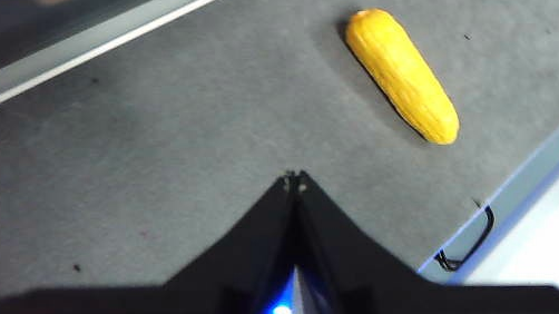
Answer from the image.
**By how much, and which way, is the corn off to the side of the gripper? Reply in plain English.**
Maybe 8.7 cm to the right.

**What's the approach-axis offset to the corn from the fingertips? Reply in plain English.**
Around 28.8 cm forward.

